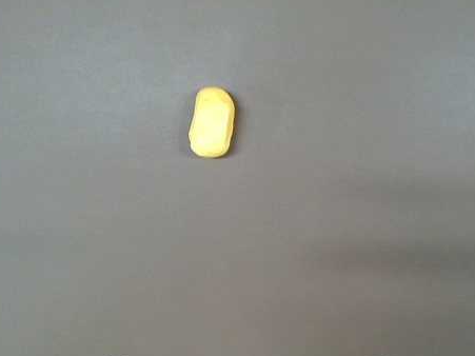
Prompt: what length is the yellow potato at pixel (212,126)
Response: That's around 89 millimeters.

Prompt: Check whether the yellow potato at pixel (212,126) measures more than 39 millimeters from side to side.
Response: Yes.

